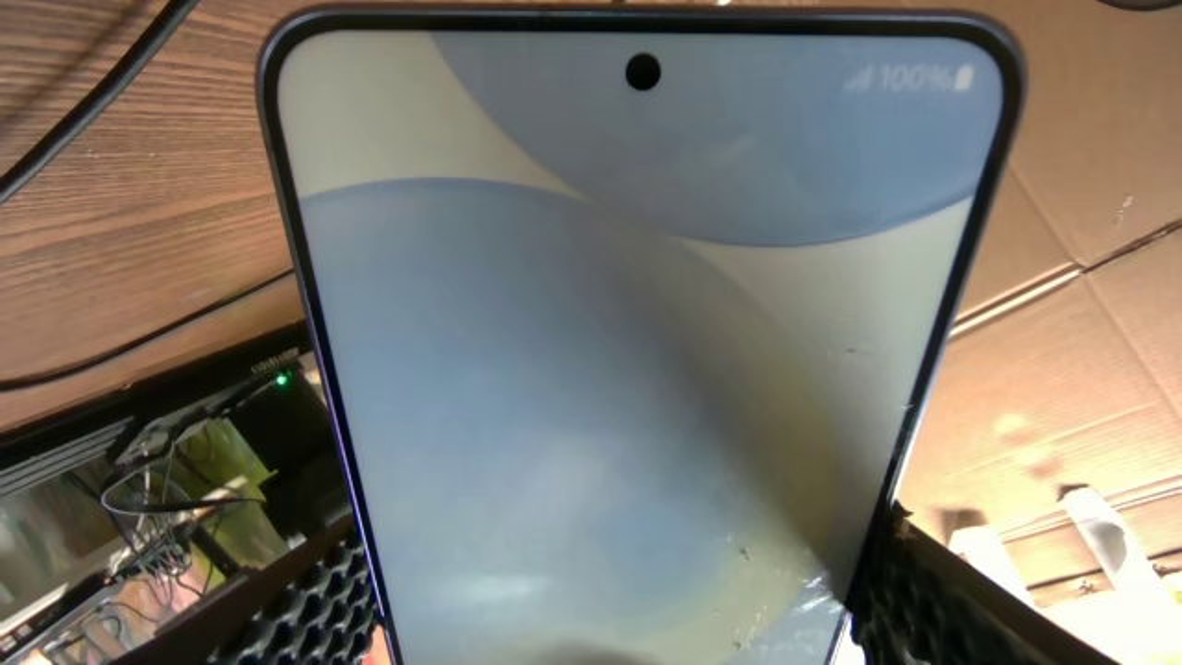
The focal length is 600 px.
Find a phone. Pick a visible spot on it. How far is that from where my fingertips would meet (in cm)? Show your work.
Where the fingertips would meet: at (586, 546), depth: about 9.5 cm
Phone: at (634, 209), depth: about 6.5 cm
Ahead = object depth - fingertip depth = 6.5 - 9.5 = -3.0 cm
Right of the fingertips: about 0.6 cm
Down from the fingertips: about -4.7 cm
Straight-line distance = sqrt(ahead^2 + right^2 + down^2) = sqrt((-3.0)^2 + 0.6^2 + (-4.7)^2) = 5.6 cm
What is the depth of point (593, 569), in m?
0.09
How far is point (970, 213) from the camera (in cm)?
6.5
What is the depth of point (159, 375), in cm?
39.0
